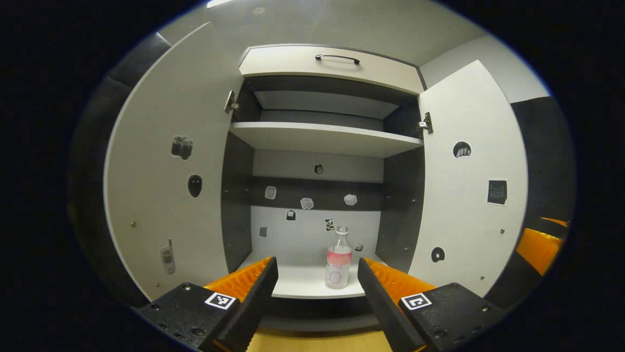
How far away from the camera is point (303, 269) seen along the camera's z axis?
45.0cm

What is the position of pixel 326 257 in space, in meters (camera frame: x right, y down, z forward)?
(0.048, 0.333, 0.550)

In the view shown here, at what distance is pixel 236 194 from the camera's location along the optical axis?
0.42 m

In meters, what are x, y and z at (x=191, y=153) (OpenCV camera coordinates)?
(-0.183, -0.040, 0.208)

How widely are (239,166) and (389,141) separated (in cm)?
39.6

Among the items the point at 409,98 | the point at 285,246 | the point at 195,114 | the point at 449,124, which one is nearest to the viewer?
the point at 195,114

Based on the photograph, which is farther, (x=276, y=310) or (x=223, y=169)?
(x=276, y=310)

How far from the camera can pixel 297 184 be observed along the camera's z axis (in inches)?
22.55

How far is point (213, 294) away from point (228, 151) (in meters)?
0.35

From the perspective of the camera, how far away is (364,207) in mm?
563

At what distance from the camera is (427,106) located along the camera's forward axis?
31.8 cm

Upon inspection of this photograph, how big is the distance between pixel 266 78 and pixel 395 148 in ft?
1.31

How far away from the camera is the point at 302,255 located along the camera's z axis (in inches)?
21.93

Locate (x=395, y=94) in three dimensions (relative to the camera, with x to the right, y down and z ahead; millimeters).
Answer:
(218, -253, 373)

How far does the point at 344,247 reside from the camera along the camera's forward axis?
1.121 feet

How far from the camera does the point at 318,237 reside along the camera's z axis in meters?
0.56

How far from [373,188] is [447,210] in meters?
0.33

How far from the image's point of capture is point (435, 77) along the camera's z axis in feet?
1.02

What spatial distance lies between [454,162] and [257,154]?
57.5 cm

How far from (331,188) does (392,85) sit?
0.41m

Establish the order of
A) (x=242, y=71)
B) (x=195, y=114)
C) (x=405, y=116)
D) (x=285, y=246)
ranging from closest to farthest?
1. (x=195, y=114)
2. (x=242, y=71)
3. (x=405, y=116)
4. (x=285, y=246)

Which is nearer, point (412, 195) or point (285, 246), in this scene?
point (412, 195)

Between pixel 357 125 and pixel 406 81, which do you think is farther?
pixel 357 125
